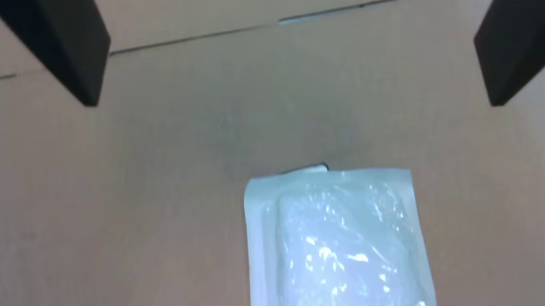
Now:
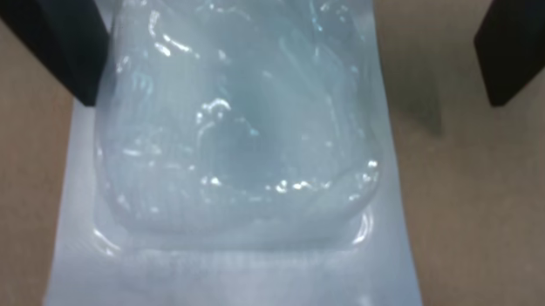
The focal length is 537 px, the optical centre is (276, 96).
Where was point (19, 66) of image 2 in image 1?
[211, 239]
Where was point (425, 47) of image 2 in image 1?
[445, 206]
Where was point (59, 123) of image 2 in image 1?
[238, 274]
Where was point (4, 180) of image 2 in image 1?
out of view
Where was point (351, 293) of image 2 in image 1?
out of view
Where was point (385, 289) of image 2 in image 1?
out of view
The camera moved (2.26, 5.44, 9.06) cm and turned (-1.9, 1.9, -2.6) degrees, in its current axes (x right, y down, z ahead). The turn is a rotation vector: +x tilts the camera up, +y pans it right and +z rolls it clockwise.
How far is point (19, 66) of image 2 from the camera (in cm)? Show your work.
In image 1: (211, 239)
Lens distortion: small
Corrected for the turn = (211, 239) rotated by (1.9, -1.9, 2.6) degrees = (187, 217)
Parallax in x = 187 - 19 = 168 px
Pixels from centre = 187 - 276 = -89 px
Depth = (focal length × move right - pixels from centre × move ahead) / parallax = (537 × 2.26 - (-89) × 9.06) / 168 = (1213.62 - (-806.34)) / 168 = 2019.96 / 168 = 12.0 cm
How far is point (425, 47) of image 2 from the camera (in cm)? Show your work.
In image 1: (445, 206)
Lens distortion: small
Corrected for the turn = (445, 206) rotated by (1.9, -1.9, 2.6) degrees = (420, 194)
Parallax in y = 194 - 47 = 147 px
Pixels from centre = 194 - 96 = 98 px
Depth = (focal length × move down - pixels from centre × move ahead) / parallax = (537 × 5.44 - 98 × 9.06) / 147 = (2921.28 - 887.88) / 147 = 2033.4 / 147 = 13.8 cm
